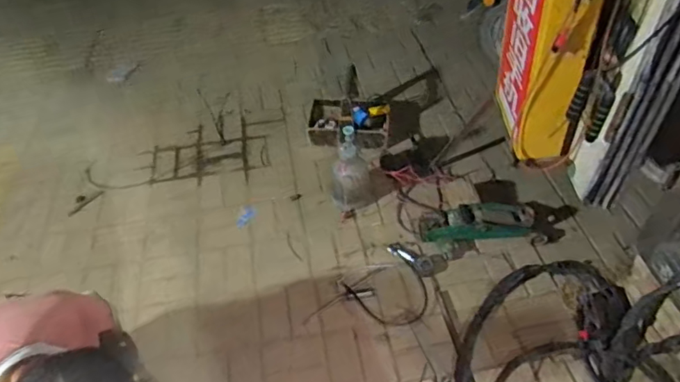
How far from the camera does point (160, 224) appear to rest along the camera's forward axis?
1841 mm

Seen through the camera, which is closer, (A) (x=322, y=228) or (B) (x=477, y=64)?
(A) (x=322, y=228)

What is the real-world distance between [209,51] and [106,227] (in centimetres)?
125.2

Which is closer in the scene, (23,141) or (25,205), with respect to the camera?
(25,205)

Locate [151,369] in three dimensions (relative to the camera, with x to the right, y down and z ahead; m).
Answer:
(-0.548, 0.517, 1.451)

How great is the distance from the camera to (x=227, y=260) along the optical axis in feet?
5.685

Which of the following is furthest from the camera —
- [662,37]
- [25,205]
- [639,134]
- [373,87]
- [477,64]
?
[373,87]

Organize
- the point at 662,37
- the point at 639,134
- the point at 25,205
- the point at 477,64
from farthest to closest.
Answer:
the point at 477,64
the point at 25,205
the point at 639,134
the point at 662,37

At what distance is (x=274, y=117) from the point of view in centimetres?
226.5

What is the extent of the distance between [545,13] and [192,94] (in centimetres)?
168.8

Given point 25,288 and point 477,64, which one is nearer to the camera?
point 25,288

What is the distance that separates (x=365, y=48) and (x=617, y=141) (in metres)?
1.545

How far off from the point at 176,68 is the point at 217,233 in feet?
4.023

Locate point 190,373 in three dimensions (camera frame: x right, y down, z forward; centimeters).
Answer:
(-43.3, 52.9, 145.5)

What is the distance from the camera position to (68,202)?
1.967m

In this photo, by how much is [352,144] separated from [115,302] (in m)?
0.932

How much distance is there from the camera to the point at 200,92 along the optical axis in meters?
2.402

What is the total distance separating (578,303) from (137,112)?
1.999 meters

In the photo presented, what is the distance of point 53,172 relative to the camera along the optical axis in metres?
2.129

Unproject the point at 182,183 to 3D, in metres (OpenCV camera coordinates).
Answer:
(-0.628, -0.032, 1.984)

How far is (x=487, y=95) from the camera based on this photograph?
2.110 meters

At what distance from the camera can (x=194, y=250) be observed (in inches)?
69.56

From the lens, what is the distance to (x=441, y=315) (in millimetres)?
1562
